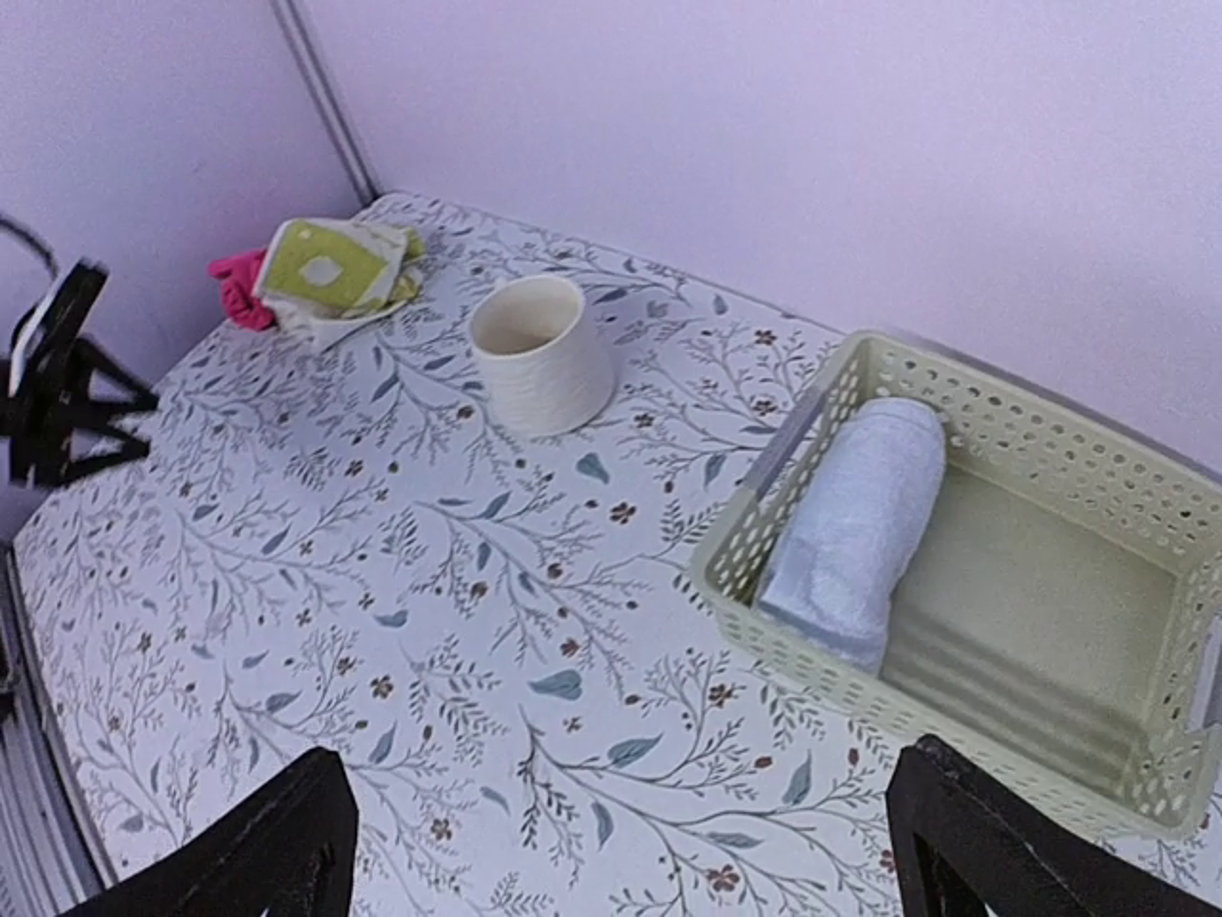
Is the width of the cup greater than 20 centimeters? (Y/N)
N.

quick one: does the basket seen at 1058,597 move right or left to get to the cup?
left

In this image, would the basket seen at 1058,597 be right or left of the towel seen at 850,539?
right

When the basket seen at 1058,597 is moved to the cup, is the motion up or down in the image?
up

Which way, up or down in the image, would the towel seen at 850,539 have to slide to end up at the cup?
up

